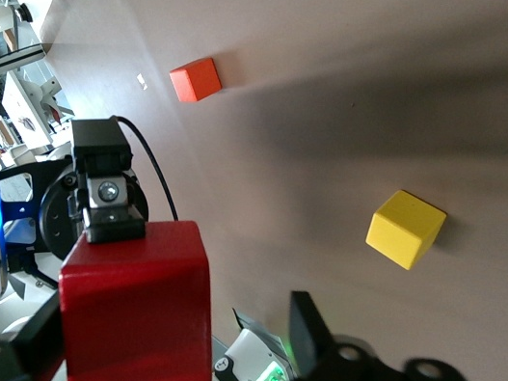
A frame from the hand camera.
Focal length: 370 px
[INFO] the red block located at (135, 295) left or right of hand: left
